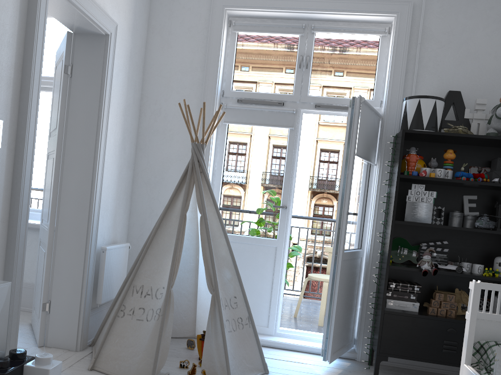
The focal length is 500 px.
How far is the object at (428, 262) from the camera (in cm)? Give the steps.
Opposite edges: (426, 249), (426, 275)
Actual size ≈ 17.4 cm
Apparent size = 275 - 249 = 26 px
Depth = focal length * actual size / apparent size = 500 * 17.4 / 26 = 334.6 cm
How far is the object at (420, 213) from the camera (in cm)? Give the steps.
Opposite edges: (405, 210), (432, 213)
Actual size ≈ 18.6 cm
Apparent size = sqrt((432 - 405)^2 + (213 - 210)^2) = 27 px
Depth = focal length * actual size / apparent size = 500 * 18.6 / 27 = 344.4 cm
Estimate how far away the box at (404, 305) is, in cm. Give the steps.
Opposite edges: (386, 304), (418, 307)
Actual size ≈ 23.0 cm
Apparent size = sqrt((418 - 386)^2 + (307 - 304)^2) = 32 px
Depth = focal length * actual size / apparent size = 500 * 23.0 / 32 = 359.4 cm
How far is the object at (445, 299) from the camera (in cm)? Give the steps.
Opposite edges: (424, 302), (465, 313)
Actual size ≈ 29.6 cm
Apparent size = sqrt((465 - 424)^2 + (313 - 302)^2) = 42 px
Depth = focal length * actual size / apparent size = 500 * 29.6 / 42 = 352.4 cm
